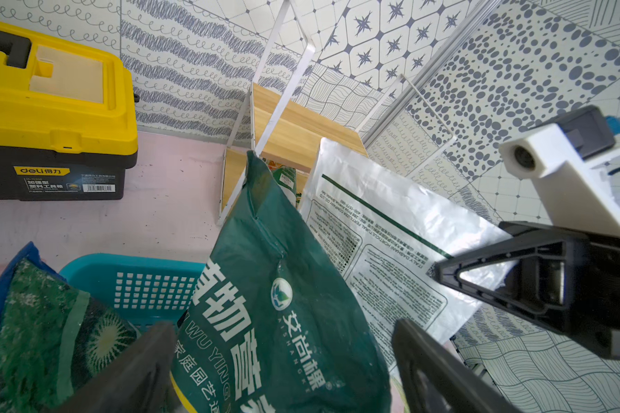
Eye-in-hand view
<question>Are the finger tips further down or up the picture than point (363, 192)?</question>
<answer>Down.</answer>
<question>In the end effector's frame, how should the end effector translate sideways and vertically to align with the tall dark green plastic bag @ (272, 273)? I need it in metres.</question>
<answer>0.008 metres left / 0.023 metres down.</answer>
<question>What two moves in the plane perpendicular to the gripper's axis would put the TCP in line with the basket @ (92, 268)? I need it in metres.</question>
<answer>0.219 metres left / 0.096 metres down.</answer>
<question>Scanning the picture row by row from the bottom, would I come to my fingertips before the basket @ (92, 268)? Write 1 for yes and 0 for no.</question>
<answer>1.</answer>
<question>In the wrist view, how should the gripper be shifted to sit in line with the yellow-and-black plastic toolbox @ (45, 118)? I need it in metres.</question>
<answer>0.278 metres left / 0.047 metres up.</answer>
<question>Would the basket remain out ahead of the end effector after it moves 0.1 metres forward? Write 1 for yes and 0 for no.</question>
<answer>1</answer>
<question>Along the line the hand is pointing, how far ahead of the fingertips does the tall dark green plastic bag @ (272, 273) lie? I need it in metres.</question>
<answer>Approx. 0.058 metres.</answer>
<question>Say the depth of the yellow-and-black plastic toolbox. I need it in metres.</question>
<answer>Approx. 0.271 metres.</answer>
